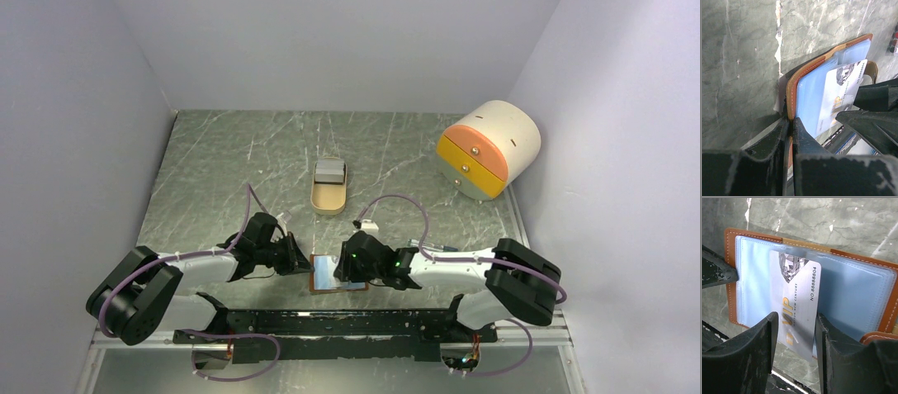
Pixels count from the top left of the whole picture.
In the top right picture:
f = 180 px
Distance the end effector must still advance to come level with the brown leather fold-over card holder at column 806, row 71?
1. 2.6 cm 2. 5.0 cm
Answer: 1
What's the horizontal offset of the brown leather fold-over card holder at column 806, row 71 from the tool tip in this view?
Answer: right: 1.2 cm
